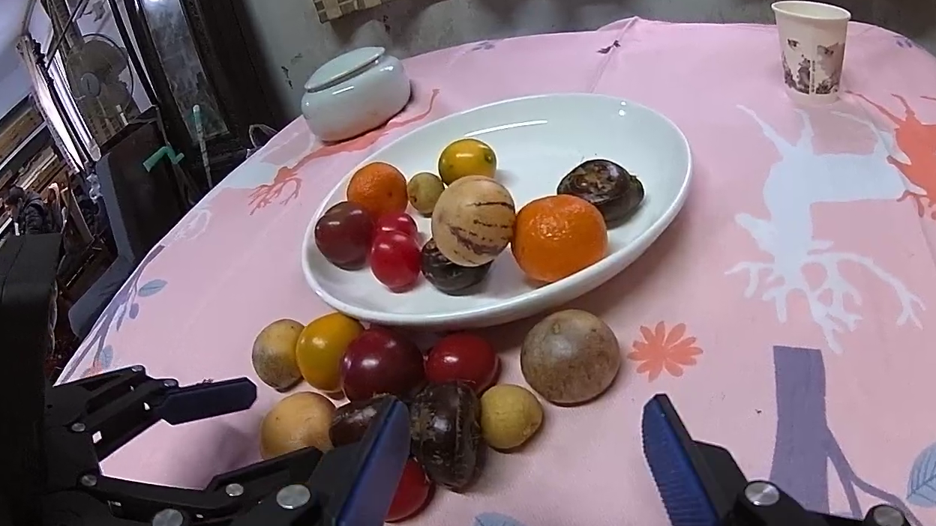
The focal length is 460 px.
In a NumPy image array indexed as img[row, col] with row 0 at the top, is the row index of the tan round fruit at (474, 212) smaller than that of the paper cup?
No
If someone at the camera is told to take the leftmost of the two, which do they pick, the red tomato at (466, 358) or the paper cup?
The red tomato
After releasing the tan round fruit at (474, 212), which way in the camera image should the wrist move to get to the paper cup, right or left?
Right
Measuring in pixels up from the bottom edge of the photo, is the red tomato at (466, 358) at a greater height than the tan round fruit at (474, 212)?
No
